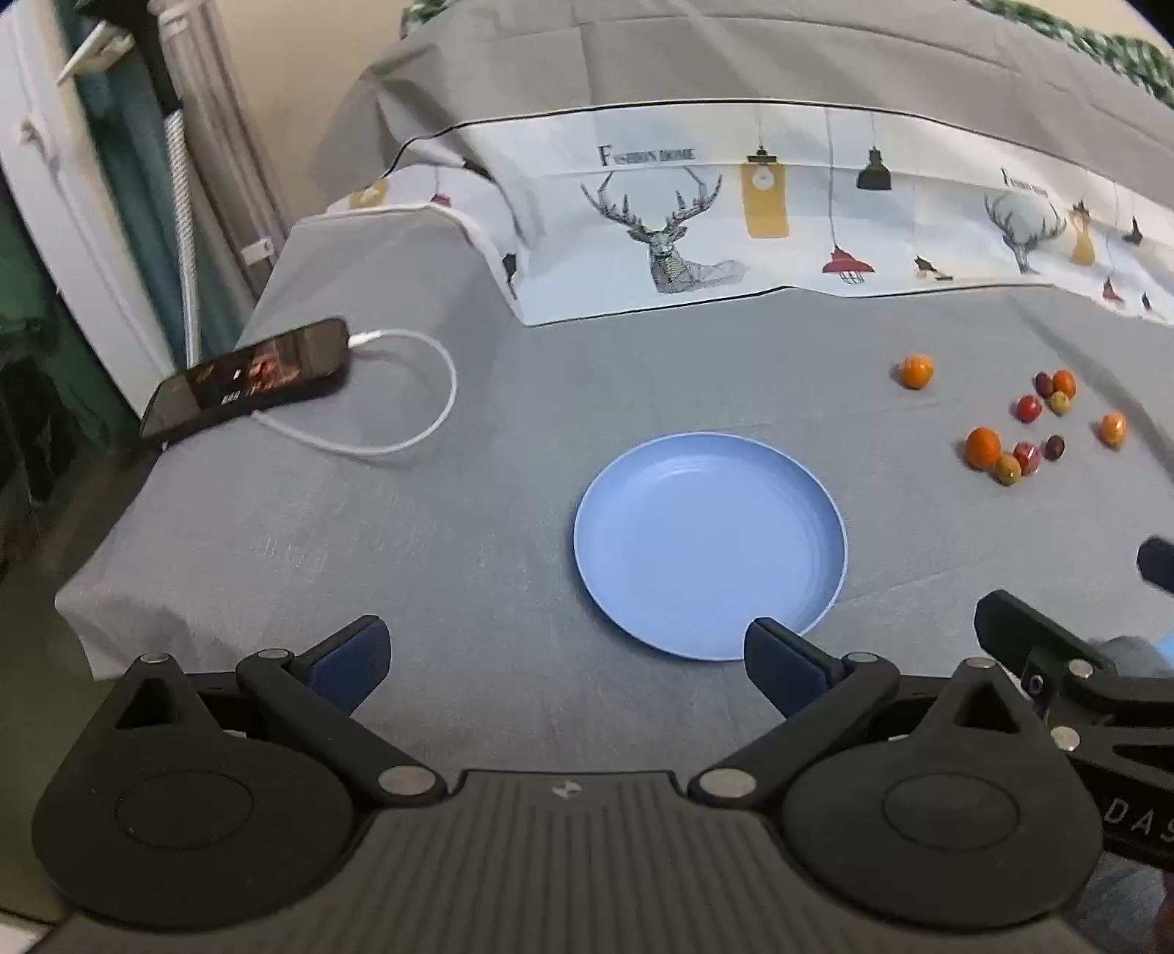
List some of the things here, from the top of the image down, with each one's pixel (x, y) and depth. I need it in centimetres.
white charging cable: [356, 340], 33.8 cm
black smartphone: [311, 360], 32.0 cm
orange cherry tomato: [916, 370], 47.1 cm
red cherry tomato: [1029, 407], 42.3 cm
orange cherry tomato: [983, 448], 39.6 cm
blue plate: [684, 541], 39.8 cm

